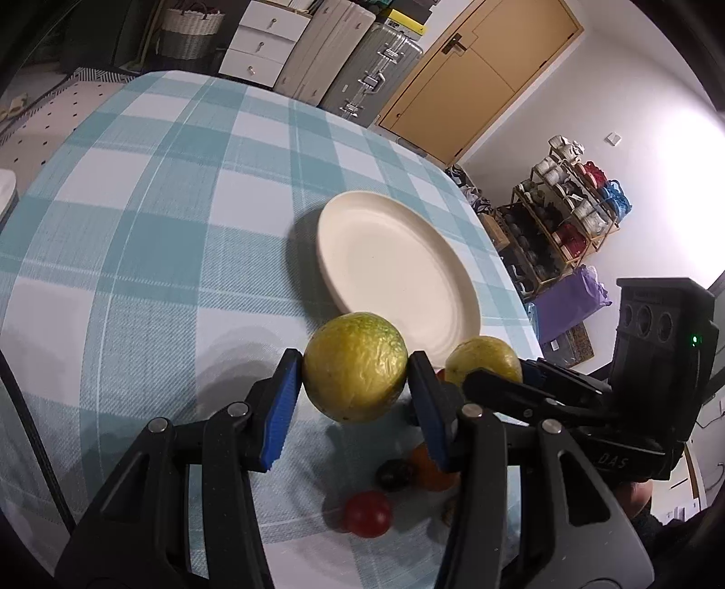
(1) the surface at <571, 268> further from lens than the surface at <138, 132>
Solution: yes
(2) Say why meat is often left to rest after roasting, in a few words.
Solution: So it keeps its juices when cut.
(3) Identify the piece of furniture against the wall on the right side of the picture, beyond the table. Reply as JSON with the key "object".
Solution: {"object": "shoe rack"}
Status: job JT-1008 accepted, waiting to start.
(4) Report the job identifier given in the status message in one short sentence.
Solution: The job identifier is JT-1008.
(5) How far into the scene is the point @ <159, 236>, counting from the camera?
Solution: Roughly 19.5 cm.
(6) Checking: how far is the surface at <460, 376> from my camera right now?
Solution: Roughly 17.7 cm from the viewpoint.
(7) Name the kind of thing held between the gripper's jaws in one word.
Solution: Fruit
(8) Along the viewing direction, how far away is the surface at <263, 332>?
Solution: Depth: 20.9 cm.
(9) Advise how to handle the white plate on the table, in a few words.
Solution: Grip the rim and keep it level.
